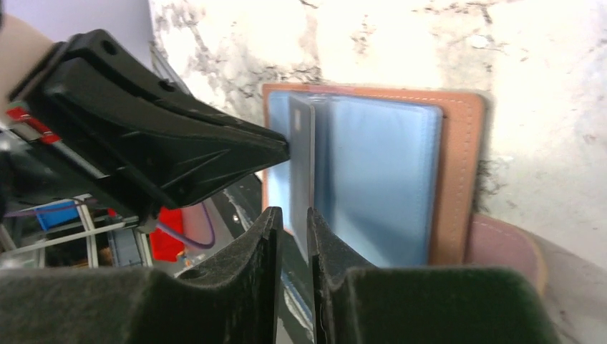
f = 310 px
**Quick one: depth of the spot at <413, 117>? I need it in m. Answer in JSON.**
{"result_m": 0.112}

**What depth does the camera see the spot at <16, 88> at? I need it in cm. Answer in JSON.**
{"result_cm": 13.6}

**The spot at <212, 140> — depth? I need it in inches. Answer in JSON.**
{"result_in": 6.9}

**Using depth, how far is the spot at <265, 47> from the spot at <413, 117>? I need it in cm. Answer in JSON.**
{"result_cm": 13.7}

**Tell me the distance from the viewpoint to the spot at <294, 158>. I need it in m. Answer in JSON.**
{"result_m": 0.188}

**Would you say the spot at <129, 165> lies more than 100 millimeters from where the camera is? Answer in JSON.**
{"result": true}

